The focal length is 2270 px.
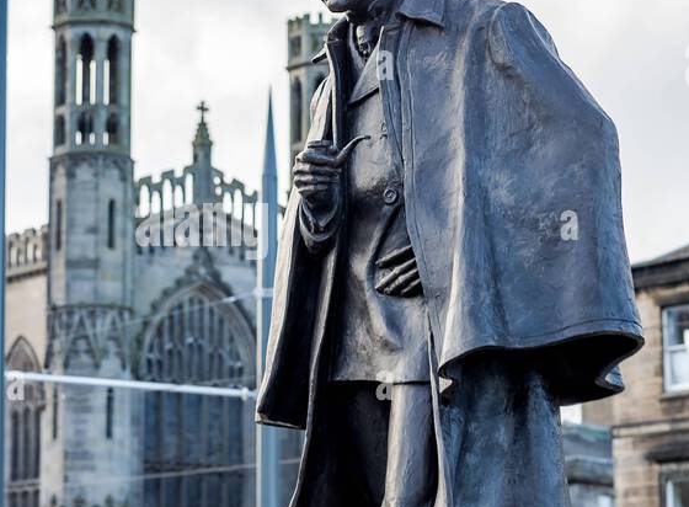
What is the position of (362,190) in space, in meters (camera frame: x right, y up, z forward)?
(0.05, 0.17, 6.00)

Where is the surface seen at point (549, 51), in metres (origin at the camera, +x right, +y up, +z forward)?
(0.52, 0.52, 5.85)

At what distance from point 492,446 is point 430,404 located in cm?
19

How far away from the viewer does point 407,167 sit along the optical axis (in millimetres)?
5798

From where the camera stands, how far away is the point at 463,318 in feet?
18.0

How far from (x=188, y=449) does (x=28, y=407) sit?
4.87 m

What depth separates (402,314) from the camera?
5.80m

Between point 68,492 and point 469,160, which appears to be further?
point 68,492

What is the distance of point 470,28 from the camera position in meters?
5.92

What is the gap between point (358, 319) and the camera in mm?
5946

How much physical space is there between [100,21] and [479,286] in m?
56.9

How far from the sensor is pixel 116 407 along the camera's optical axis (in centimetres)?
6075

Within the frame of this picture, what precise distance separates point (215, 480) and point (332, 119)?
2260 inches

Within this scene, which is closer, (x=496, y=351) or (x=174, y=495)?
(x=496, y=351)

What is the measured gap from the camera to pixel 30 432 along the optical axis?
64626 millimetres

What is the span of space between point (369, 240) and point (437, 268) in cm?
39

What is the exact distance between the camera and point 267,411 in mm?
6088

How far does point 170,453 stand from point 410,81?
189 feet

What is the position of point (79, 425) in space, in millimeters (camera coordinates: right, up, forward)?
(-7046, -4567, 60183)

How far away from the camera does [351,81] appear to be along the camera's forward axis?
6.22 m

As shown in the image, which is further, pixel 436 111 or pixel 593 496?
pixel 593 496
